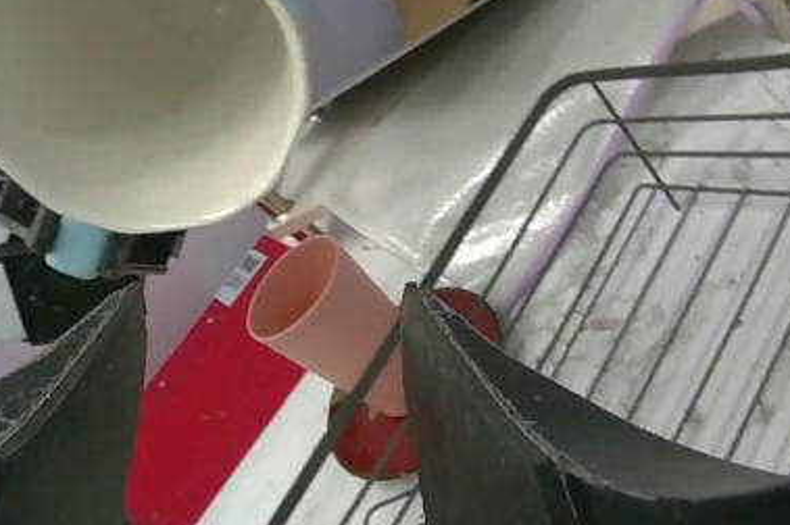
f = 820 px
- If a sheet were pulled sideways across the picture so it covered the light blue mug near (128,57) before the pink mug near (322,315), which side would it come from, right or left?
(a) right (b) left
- b
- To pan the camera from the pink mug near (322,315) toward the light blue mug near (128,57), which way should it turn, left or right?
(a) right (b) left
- b
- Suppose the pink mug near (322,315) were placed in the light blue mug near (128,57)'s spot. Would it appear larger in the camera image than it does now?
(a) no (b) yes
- b
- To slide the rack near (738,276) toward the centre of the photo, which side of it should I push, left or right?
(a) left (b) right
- b
